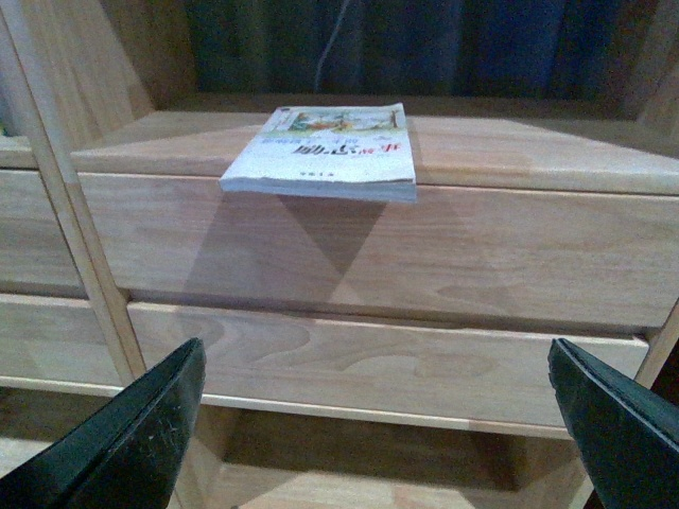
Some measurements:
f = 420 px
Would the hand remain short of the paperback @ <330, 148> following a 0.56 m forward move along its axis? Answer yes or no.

no

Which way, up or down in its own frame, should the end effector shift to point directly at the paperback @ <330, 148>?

down

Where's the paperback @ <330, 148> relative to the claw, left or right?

left

